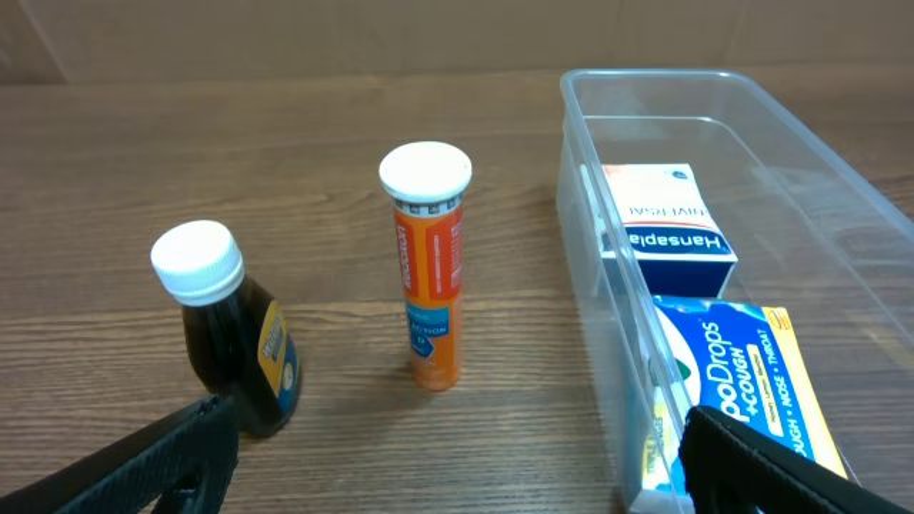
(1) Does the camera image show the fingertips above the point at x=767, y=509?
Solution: Yes.
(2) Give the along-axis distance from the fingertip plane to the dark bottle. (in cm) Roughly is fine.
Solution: 9 cm.
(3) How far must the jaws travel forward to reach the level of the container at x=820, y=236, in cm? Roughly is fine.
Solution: 17 cm.
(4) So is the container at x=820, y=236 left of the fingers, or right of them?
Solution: Right.
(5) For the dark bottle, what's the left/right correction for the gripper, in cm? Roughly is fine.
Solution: 9 cm to the left.
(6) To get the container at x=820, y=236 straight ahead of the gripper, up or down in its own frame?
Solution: Down.
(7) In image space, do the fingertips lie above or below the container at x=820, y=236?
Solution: Below.
